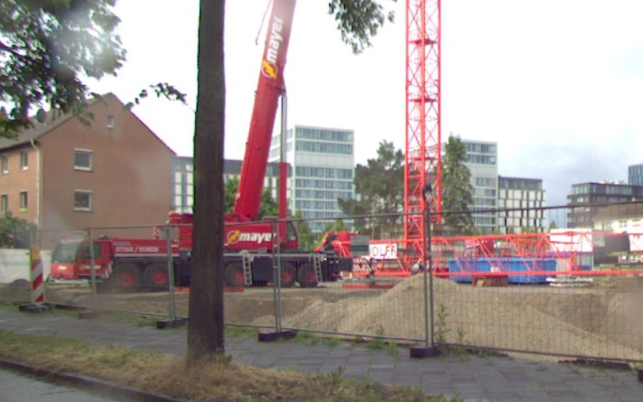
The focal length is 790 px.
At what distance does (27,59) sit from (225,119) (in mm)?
14286

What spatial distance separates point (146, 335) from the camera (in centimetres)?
1520

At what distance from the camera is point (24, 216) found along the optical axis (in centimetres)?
5747

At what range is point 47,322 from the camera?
60.2 feet

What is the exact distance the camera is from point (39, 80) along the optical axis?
20.5 meters

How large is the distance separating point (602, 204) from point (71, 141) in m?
52.3

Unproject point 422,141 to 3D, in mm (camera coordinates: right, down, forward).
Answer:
(7873, -4415, 60495)

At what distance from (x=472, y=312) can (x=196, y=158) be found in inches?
783

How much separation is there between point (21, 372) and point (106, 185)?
48540mm

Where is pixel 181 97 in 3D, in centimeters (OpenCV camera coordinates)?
(-152, -110, 919)

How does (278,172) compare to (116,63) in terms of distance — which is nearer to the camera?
(116,63)

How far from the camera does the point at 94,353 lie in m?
12.2

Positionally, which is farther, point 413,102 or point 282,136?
point 413,102

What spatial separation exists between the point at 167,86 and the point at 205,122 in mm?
618

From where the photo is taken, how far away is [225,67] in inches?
363

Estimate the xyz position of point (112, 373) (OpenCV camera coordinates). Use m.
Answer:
(-2.47, 2.03, 9.96)

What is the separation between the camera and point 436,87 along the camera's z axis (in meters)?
62.1

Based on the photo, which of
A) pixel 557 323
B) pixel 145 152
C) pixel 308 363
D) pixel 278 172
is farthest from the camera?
pixel 145 152

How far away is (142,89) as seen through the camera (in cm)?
928

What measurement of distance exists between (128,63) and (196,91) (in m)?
12.6

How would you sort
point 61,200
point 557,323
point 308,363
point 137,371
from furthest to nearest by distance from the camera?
point 61,200 → point 557,323 → point 308,363 → point 137,371

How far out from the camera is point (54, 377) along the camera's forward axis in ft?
33.5

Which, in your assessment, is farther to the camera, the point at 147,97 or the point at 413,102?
the point at 413,102
